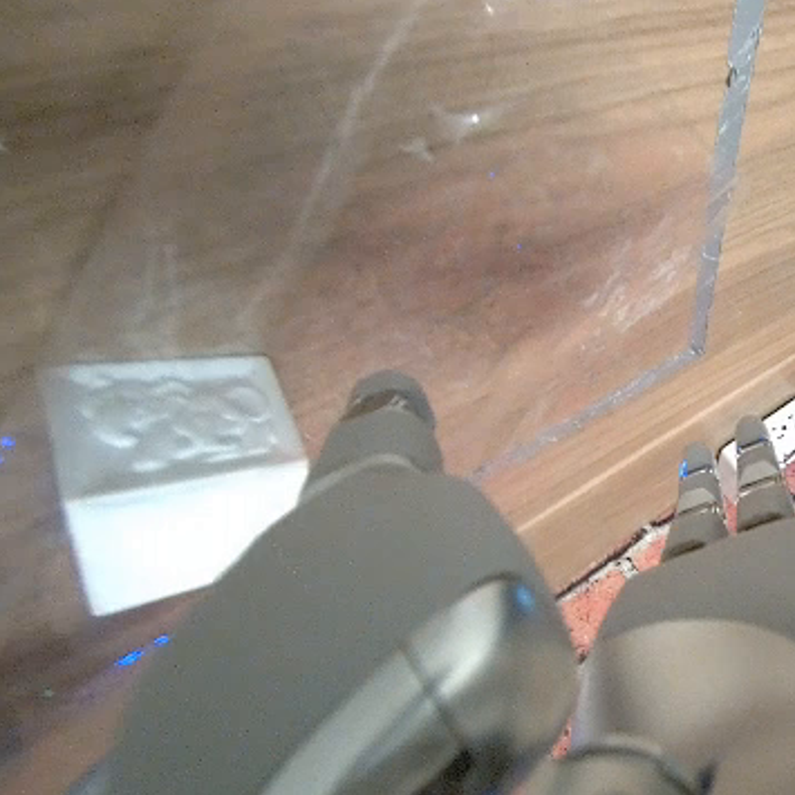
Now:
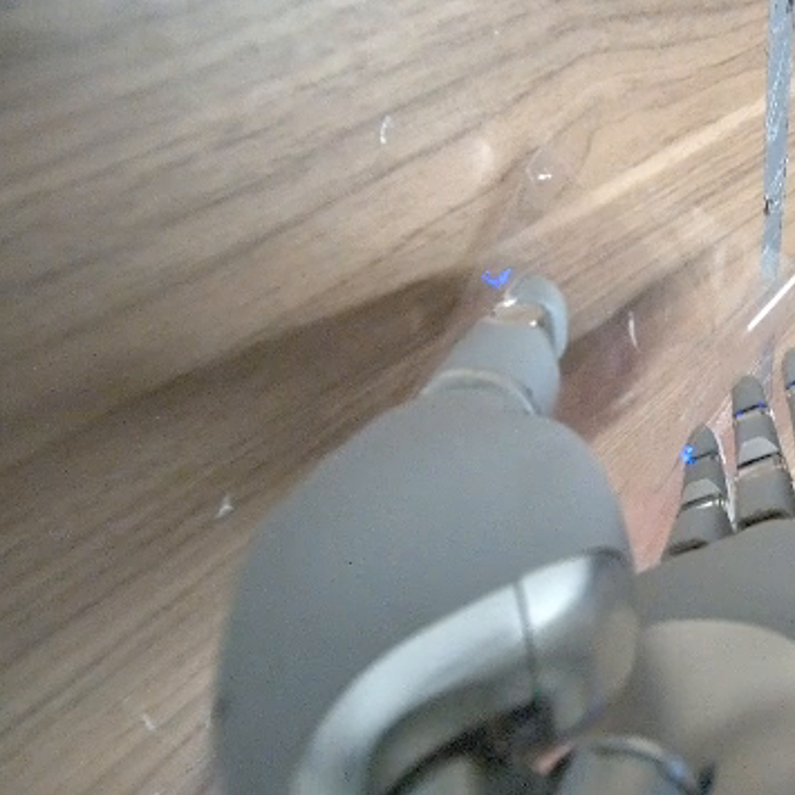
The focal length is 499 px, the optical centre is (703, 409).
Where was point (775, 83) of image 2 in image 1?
out of view
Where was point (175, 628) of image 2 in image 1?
out of view
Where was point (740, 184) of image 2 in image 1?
[700, 31]
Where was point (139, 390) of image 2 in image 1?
out of view
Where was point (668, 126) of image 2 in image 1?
out of view
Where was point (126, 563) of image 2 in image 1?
out of view
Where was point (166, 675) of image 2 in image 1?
out of view
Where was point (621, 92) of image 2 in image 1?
out of view
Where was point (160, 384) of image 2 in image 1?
out of view
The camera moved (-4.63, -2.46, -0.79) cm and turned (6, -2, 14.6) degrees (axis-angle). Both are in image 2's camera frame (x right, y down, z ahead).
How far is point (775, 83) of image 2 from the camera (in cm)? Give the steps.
In image 1: out of view, so can't triangulate
Depth by eye ≈ 22.9 cm
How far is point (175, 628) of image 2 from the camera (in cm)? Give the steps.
In image 1: out of view, so can't triangulate
Depth by eye ≈ 13.6 cm
